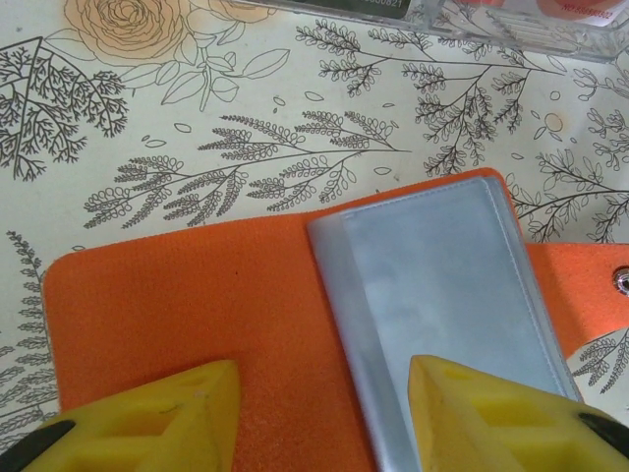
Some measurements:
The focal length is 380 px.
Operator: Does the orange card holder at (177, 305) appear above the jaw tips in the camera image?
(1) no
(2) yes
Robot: (2)
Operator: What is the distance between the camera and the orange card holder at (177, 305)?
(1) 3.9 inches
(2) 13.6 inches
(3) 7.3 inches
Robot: (1)
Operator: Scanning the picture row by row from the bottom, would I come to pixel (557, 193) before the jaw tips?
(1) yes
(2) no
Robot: (2)
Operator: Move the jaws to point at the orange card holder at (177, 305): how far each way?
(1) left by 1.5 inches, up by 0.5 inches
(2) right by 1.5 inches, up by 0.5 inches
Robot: (1)
